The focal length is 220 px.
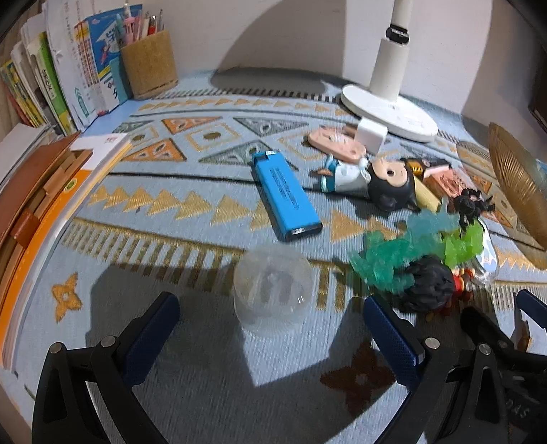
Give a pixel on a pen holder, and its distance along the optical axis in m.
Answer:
[149, 64], 0.258 m

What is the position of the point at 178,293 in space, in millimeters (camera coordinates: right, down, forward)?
(-54, 41, 112)

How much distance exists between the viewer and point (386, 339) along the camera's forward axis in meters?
0.076

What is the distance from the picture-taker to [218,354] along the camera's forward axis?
0.094m

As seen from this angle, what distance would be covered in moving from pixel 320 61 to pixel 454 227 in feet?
1.156

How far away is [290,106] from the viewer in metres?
0.258

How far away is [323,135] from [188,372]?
21.5 centimetres

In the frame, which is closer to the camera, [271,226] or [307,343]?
[307,343]

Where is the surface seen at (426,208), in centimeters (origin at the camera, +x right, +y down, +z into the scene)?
(12.7, -1.3, 15.1)

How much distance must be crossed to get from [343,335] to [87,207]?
22.8 centimetres

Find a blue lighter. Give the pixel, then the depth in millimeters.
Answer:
[285, 195], 143 millimeters

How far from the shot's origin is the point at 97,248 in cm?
12.6

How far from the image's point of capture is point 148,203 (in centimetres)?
15.2

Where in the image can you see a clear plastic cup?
(274, 288)

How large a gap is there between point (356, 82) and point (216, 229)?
14.80 inches

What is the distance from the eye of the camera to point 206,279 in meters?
0.119

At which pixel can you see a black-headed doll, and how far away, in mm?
(369,181), 138 mm

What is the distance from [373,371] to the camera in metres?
0.088

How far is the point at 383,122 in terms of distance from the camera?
0.739ft

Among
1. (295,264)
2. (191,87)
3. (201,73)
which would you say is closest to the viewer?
(295,264)

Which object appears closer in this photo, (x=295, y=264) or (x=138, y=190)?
(x=295, y=264)
